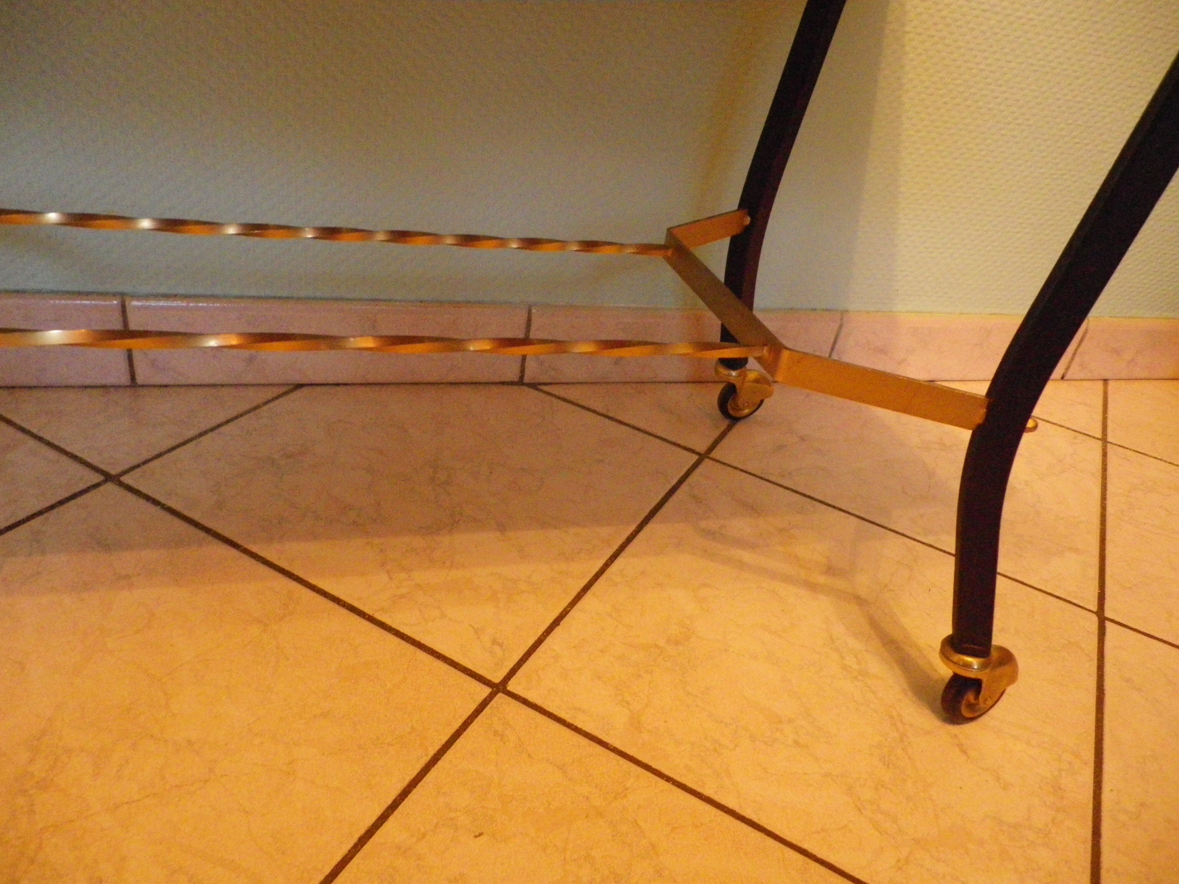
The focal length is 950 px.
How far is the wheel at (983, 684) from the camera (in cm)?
56.8
